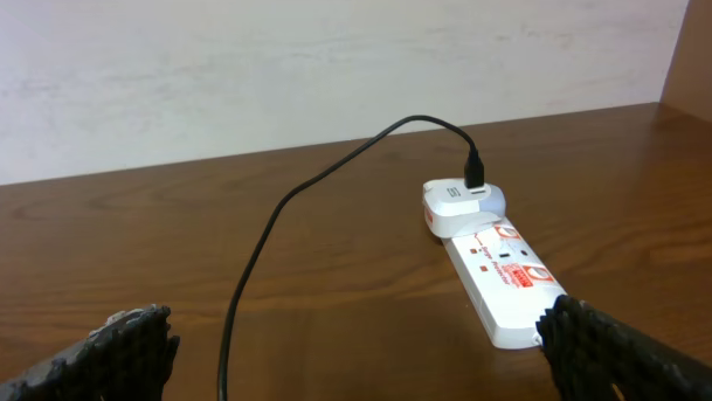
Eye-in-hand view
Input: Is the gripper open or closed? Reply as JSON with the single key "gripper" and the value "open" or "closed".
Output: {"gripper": "open"}
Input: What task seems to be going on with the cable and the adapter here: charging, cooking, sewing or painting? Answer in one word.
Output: Charging
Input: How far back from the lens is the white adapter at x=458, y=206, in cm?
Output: 34.9 cm
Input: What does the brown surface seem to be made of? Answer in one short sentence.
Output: It seems to be made of wood.
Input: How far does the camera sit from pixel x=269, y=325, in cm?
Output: 30.9 cm
